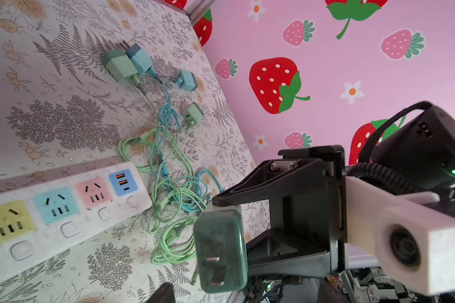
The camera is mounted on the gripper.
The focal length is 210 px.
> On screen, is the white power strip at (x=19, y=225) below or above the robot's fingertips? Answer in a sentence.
The white power strip at (x=19, y=225) appears above the robot's fingertips in the frame.
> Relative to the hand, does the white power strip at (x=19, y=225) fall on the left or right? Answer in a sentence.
With respect to the fingers, the white power strip at (x=19, y=225) is located on the left.
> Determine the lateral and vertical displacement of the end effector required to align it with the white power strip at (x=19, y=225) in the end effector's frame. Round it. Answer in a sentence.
The alignment correction needed for the white power strip at (x=19, y=225) in the tool frame is 24cm left and 5cm down.
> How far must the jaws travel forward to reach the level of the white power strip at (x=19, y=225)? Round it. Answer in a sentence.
Counting only the direction the gripper points, the white power strip at (x=19, y=225) is ahead of the jaw tips by 11cm.
